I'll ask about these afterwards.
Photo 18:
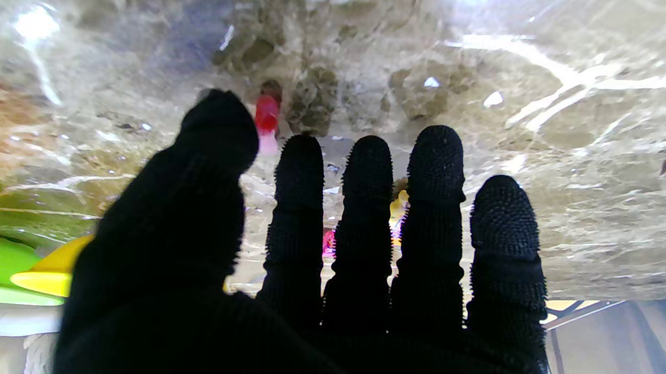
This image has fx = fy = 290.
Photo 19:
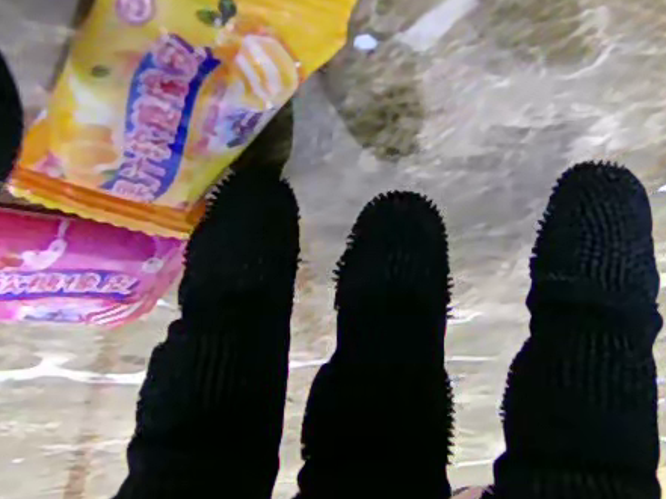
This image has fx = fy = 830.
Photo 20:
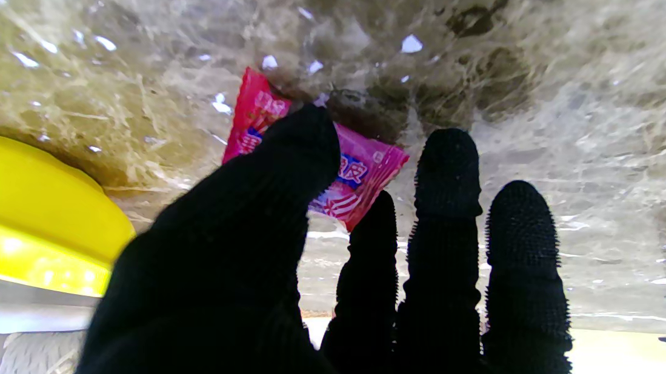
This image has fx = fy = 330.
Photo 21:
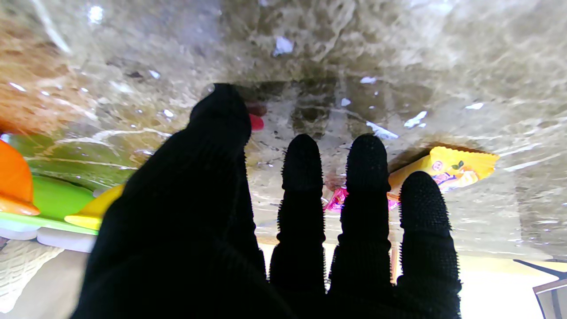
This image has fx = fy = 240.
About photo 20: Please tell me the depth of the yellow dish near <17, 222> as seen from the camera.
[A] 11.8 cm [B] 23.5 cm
[A]

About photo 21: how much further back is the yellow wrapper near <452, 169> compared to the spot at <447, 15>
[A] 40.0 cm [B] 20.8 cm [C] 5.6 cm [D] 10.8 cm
[C]

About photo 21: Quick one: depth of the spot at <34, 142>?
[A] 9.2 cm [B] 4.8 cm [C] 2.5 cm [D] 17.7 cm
[D]

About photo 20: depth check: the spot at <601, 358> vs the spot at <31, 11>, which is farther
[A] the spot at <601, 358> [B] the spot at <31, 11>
[A]

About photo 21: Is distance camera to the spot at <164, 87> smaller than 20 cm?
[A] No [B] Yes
[B]

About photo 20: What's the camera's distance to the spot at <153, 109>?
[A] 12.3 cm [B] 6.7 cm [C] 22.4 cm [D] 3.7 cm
[A]

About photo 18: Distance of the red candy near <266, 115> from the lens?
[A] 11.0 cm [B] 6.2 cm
[A]

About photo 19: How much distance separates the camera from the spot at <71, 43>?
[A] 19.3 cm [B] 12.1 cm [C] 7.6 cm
[B]

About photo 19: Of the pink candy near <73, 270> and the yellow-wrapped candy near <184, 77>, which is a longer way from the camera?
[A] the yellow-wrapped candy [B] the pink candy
[B]

